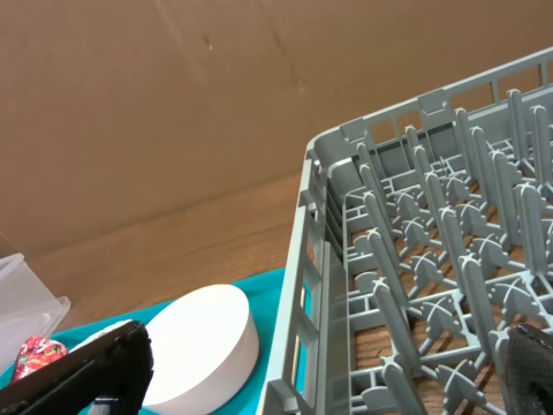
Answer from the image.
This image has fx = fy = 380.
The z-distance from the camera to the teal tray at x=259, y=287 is 40.7 centimetres.
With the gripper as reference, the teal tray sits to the left.
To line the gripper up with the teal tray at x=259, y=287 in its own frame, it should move 7.6 centimetres left and 17.9 centimetres down.
